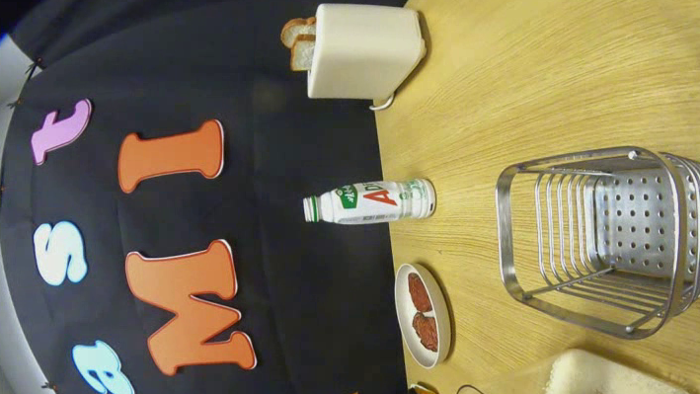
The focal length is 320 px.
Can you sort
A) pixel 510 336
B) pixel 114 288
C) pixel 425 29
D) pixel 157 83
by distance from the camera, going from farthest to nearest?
pixel 157 83 → pixel 114 288 → pixel 425 29 → pixel 510 336

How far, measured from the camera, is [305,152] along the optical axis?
0.777 meters

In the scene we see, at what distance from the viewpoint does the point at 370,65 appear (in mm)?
396

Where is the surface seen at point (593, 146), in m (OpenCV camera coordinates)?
(0.157, -0.047, 0.162)

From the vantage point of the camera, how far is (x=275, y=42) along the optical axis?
0.783m

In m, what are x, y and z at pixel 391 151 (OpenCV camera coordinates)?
(0.079, -0.102, 0.612)

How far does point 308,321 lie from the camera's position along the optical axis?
73.2 centimetres

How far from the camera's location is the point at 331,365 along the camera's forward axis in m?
0.728

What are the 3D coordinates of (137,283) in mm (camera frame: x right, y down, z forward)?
(-558, 217, 657)

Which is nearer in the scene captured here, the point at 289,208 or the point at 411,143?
the point at 411,143

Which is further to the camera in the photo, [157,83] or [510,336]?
[157,83]

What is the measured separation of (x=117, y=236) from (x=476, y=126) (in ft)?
2.753

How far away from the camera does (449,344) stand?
402mm

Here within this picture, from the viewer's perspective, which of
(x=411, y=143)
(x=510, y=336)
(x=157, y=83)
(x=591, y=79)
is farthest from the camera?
(x=157, y=83)

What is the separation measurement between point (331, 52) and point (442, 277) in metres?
0.389

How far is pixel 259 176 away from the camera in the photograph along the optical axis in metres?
0.751

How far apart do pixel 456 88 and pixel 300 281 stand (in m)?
0.605

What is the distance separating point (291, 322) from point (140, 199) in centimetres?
53.3

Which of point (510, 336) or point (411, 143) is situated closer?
point (510, 336)

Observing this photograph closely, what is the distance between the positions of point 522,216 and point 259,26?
90.2 cm

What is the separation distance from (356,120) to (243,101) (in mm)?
301

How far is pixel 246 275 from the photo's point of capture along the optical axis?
719 millimetres

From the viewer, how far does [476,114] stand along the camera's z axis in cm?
30.4
